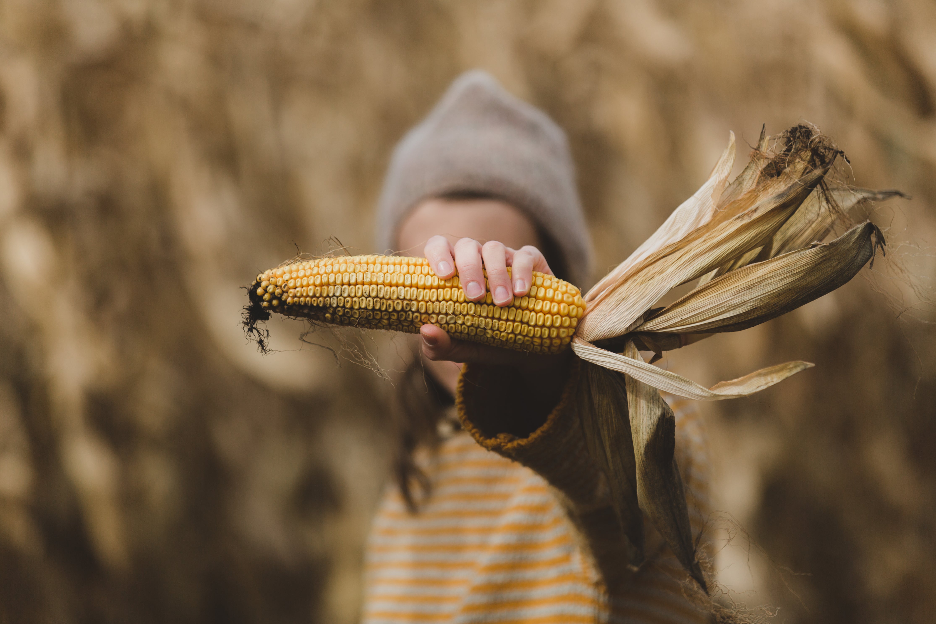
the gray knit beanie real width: 20.7 cm
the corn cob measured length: 16.8 cm
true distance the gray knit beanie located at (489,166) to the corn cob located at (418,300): 31.6 cm
